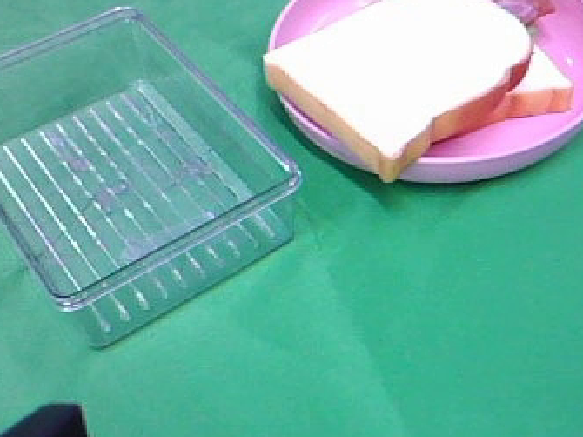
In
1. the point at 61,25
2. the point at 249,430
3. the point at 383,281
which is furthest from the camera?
the point at 61,25

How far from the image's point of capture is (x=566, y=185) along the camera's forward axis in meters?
0.478

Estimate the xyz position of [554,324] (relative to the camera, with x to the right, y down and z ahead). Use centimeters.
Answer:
(13.0, 5.3, 41.7)

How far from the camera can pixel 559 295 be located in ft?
1.406

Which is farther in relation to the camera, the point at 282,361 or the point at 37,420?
the point at 282,361

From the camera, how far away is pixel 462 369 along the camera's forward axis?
405mm

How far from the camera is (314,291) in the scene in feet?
1.457

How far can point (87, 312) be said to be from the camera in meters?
0.416

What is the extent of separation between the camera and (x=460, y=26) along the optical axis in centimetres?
52.8

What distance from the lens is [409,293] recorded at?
1.436 ft

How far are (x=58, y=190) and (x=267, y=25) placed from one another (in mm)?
191

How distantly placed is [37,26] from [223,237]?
27.2cm

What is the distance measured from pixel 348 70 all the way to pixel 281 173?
0.299 ft

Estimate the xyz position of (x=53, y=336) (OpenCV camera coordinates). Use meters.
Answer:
(-0.118, 0.059, 0.440)

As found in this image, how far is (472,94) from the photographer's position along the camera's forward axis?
48.8 centimetres

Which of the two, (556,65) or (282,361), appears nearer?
(282,361)

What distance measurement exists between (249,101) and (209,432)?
0.754 feet

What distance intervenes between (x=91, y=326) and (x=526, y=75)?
0.286m

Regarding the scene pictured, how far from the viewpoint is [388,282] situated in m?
0.443

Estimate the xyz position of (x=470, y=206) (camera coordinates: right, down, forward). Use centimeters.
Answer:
(10.0, -0.7, 47.4)

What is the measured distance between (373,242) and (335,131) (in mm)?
65

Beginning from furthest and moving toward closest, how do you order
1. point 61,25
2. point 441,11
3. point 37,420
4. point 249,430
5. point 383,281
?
point 61,25
point 441,11
point 383,281
point 249,430
point 37,420
